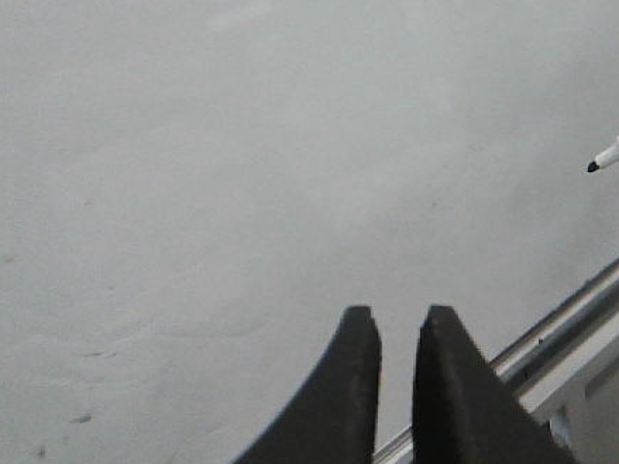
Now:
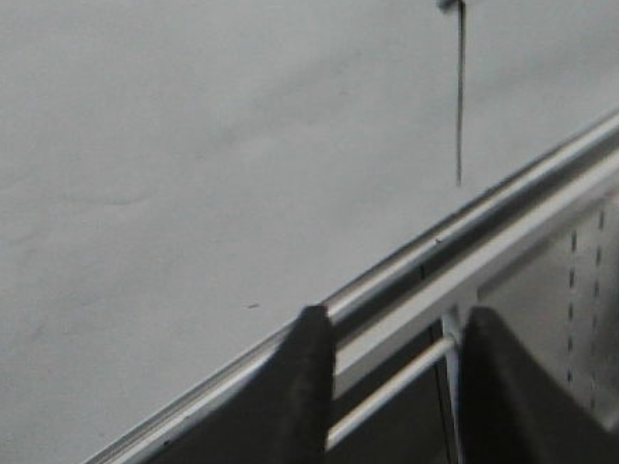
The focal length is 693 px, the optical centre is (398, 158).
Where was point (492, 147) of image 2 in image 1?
[589, 239]
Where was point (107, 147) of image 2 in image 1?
[226, 282]
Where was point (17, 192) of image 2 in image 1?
[148, 333]
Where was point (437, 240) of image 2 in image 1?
[540, 339]
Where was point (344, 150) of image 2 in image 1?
[442, 259]
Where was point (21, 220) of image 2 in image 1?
[152, 359]
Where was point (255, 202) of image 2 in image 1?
hidden
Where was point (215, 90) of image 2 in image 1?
[319, 218]
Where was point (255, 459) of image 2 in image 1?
on the gripper
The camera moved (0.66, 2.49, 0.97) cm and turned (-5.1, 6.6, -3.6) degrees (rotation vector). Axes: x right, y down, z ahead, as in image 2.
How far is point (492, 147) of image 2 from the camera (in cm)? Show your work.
Match in image 1: (589, 239)
Lens distortion: small
Without the rotation = (589, 239) rotated by (5.1, -6.6, 3.6) degrees = (501, 185)
Disparity in y = 185 − 147 = 38 px
Pixels from centre = 185 − 158 = 27 px
Depth = (focal length × move down − pixels from centre × move ahead) ÷ disparity = (693 × 2.49 − 27 × 0.97) ÷ 38 = (1725.57 − 26.19) ÷ 38 = 1699.38 ÷ 38 = 44.7 cm
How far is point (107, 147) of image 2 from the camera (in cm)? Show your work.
Match in image 1: (226, 282)
Lens distortion: small
Without the rotation = (226, 282) rotated by (5.1, -6.6, 3.6) degrees = (135, 209)
Disparity in y = 209 − 147 = 62 px
Pixels from centre = 209 − 158 = 51 px
Depth = (focal length × move down − pixels from centre × move ahead) ÷ disparity = (693 × 2.49 − 51 × 0.97) ÷ 62 = (1725.57 − 49.47) ÷ 62 = 1676.1 ÷ 62 = 27.0 cm
